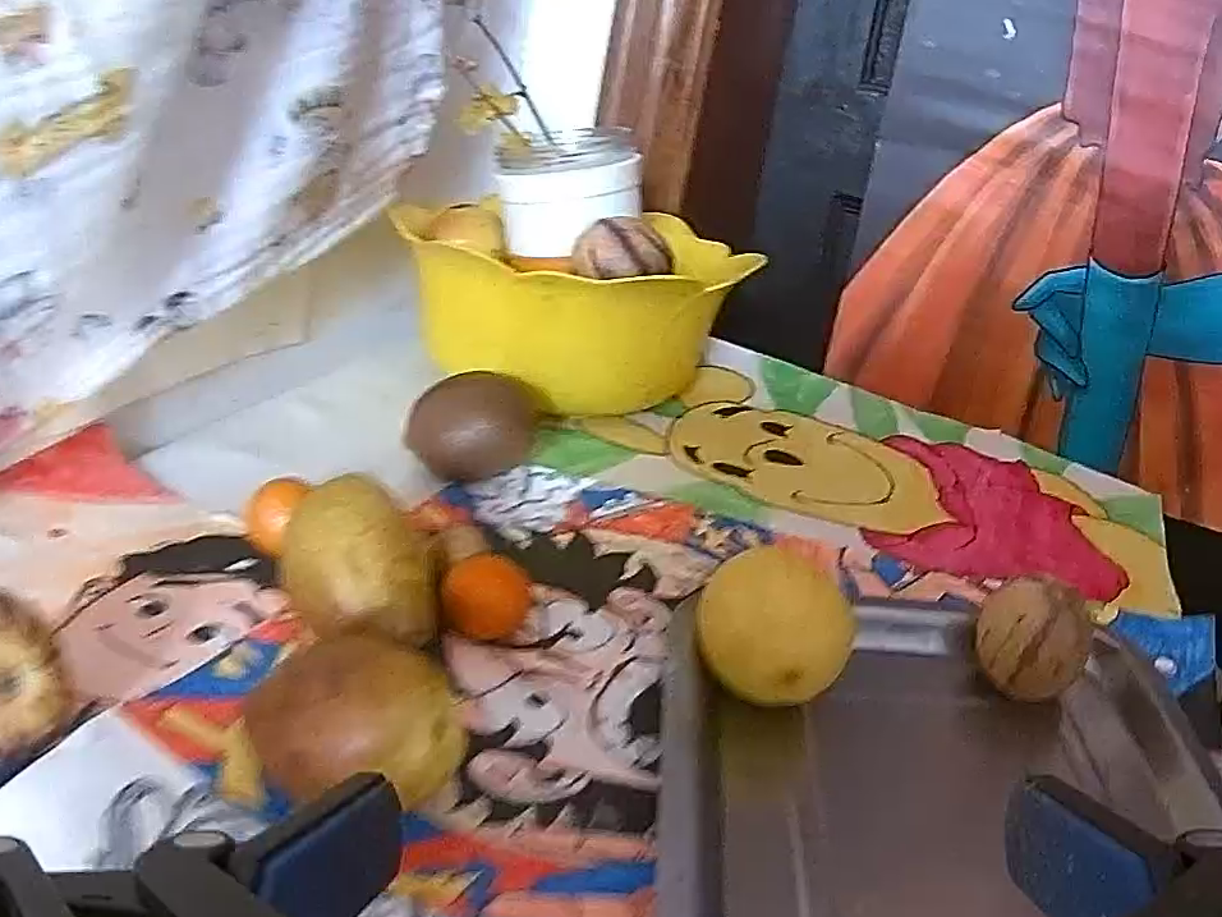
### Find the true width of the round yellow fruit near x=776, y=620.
around 2.2 in

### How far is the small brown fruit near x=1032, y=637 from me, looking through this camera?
around 13.5 in

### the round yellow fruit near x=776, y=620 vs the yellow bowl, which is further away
the yellow bowl

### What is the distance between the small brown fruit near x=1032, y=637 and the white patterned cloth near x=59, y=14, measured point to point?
around 16.8 in

